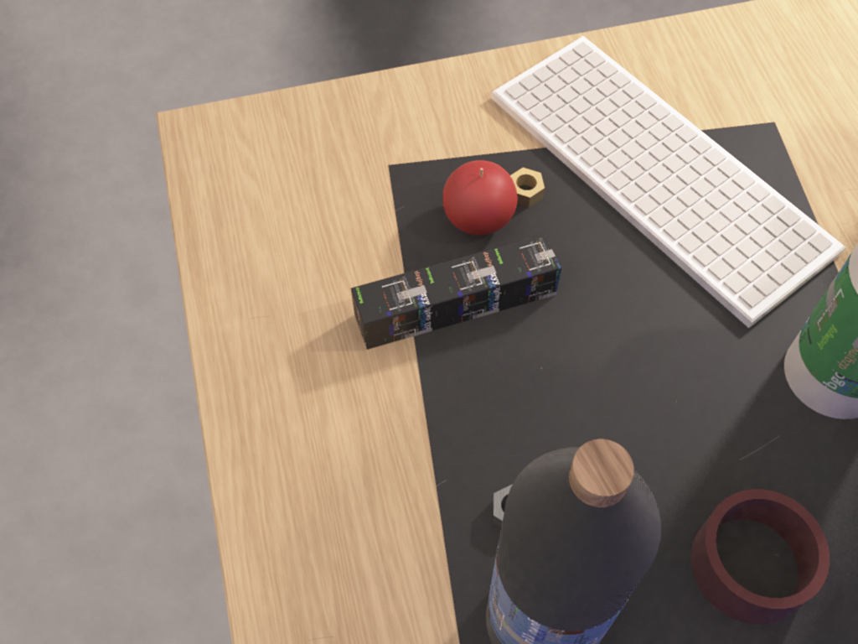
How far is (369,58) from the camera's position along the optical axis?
196.9 cm

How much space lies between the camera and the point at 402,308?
2.728 feet

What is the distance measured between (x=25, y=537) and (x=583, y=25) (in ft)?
4.731

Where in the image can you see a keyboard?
(669, 179)

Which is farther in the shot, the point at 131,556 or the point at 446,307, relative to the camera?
the point at 131,556

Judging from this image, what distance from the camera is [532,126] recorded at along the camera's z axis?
0.979 meters

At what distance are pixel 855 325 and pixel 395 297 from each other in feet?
1.212

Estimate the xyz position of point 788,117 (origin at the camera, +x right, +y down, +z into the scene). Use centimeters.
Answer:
(37.4, -21.2, 100.0)

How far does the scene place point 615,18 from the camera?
202.4 cm

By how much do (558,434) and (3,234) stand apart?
1.309m

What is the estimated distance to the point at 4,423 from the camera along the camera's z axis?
5.116 ft

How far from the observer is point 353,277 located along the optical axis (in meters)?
0.903

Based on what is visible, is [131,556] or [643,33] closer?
[643,33]

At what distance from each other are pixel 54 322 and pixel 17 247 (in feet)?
0.607

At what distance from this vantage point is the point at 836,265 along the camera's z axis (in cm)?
90.7

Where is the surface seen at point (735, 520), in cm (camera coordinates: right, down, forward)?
(24.9, 16.1, 78.1)

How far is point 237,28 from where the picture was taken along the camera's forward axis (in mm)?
2016

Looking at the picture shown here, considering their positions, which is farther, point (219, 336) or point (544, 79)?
point (544, 79)
